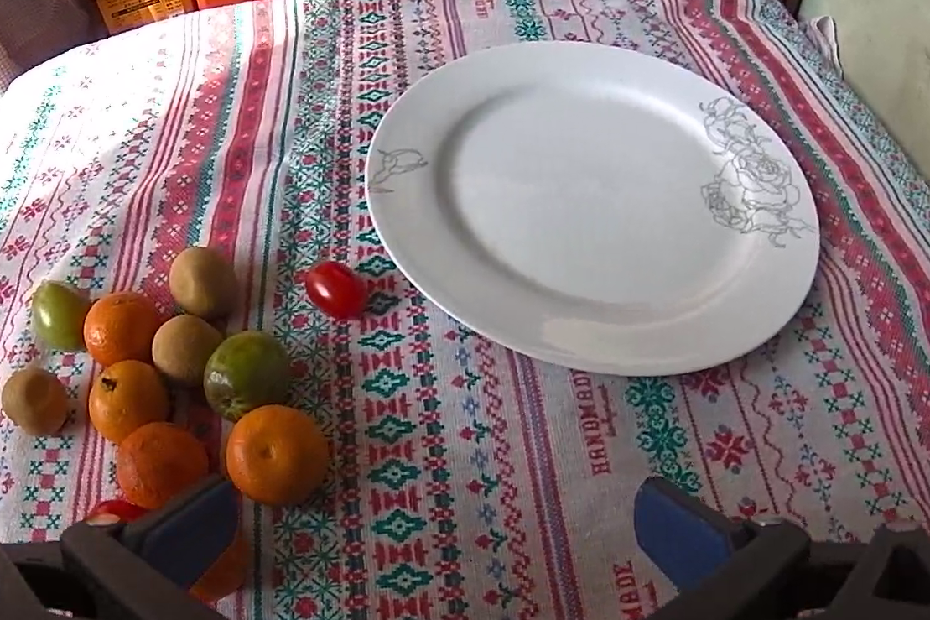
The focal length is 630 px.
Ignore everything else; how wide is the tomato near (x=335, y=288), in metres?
0.03 m
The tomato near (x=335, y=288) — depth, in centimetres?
23 cm
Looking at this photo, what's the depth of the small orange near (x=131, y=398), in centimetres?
20 cm
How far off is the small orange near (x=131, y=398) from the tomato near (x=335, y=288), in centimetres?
9 cm
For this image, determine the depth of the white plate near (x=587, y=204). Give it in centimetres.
26 cm
